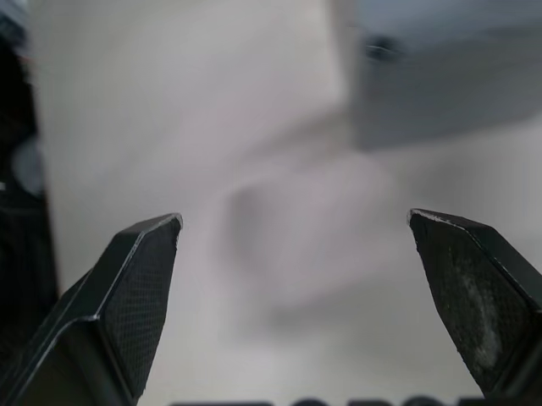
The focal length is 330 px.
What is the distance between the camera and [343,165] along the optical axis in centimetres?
13.4

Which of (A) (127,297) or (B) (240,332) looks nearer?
(A) (127,297)

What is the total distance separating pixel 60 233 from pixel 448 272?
6.60 inches

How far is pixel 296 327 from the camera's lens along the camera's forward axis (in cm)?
12.2

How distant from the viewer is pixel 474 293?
0.070 m

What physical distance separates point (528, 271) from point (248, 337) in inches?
3.61

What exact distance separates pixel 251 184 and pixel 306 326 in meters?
0.061

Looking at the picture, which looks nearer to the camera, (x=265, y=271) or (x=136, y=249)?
(x=136, y=249)

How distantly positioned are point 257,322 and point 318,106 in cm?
9.2

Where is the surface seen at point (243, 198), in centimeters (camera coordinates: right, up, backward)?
(-1.1, 0.1, -14.1)

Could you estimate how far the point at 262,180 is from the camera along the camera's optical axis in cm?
14.1

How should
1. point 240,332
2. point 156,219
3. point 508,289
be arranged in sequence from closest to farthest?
point 508,289
point 156,219
point 240,332

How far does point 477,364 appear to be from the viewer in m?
0.070

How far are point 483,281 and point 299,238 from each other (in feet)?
0.233

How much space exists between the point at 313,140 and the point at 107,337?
0.107 metres

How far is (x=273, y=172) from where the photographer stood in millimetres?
141

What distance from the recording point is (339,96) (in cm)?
14.1

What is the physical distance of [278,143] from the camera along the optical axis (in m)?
0.144

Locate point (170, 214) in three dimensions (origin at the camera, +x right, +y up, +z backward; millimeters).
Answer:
(-30, -4, -103)

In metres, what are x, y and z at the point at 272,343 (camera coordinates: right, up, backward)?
(0.001, -0.053, -0.122)

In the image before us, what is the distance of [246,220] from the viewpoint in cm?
13.8

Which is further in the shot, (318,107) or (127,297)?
(318,107)

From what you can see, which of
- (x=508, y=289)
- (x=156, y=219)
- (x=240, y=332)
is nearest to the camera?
(x=508, y=289)
